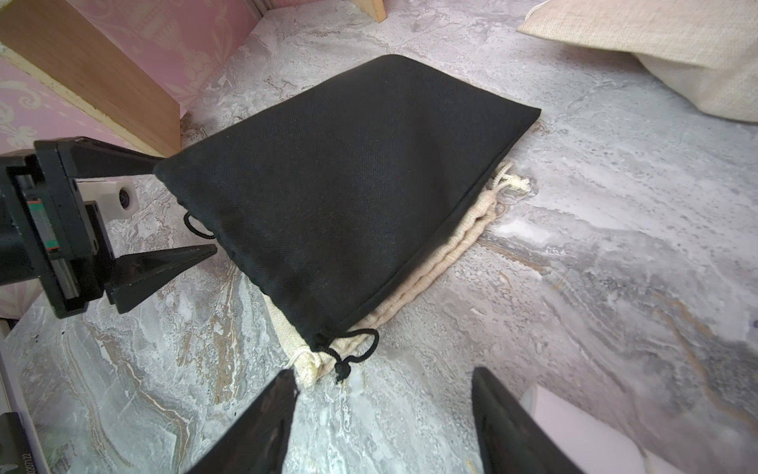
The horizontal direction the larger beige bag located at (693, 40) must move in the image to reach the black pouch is left.
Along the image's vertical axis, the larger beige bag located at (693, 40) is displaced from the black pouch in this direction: up.
